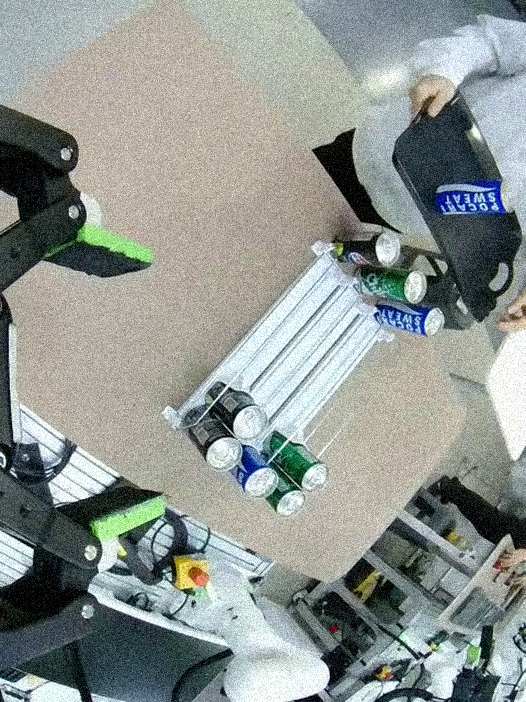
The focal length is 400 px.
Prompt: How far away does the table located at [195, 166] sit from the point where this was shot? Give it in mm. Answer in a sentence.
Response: From the viewpoint of this photo, the table located at [195, 166] is 528 mm away.

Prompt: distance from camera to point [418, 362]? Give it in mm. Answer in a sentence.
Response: The range from the camera to point [418, 362] is 827 mm.

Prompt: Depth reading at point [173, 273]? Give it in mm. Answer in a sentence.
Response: Point [173, 273] appears at a camera distance of 556 mm.

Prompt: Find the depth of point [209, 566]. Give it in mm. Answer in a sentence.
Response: Point [209, 566] sits 893 mm from the camera.

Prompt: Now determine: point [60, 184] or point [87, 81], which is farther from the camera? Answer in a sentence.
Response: When point [60, 184] and point [87, 81] are compared by camera distance, the farther is point [87, 81].

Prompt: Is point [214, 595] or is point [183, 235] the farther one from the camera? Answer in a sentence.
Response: From the camera's viewpoint, the farther of point [214, 595] and point [183, 235] is point [214, 595].

